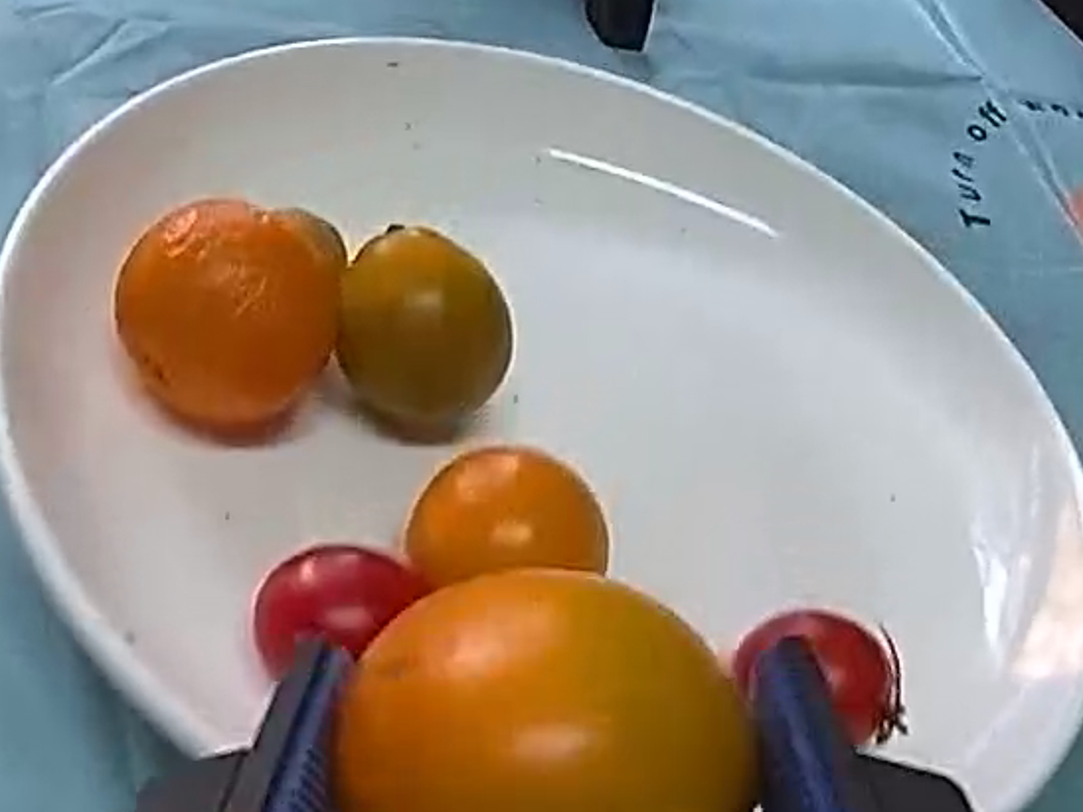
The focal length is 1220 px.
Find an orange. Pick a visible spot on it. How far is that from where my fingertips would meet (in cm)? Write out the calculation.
Where the fingertips would meet: pixel (545, 670), depth ≈ 13.1 cm
Orange: pixel (542, 763), depth ≈ 9.4 cm
Ahead = object depth - fingertip depth = 9.4 - 13.1 = -3.7 cm
Right of the fingertips ≈ 0.0 cm
Down from the fingertips ≈ -0.2 cm
Distance = √(ahead² + right² + down²) = √((-3.7)² + 0.0² + (-0.2)²) = 3.7 cm
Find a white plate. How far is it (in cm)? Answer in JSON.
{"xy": [795, 415], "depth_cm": 31.2}
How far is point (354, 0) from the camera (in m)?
0.41
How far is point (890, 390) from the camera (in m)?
0.32
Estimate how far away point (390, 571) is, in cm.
20.4
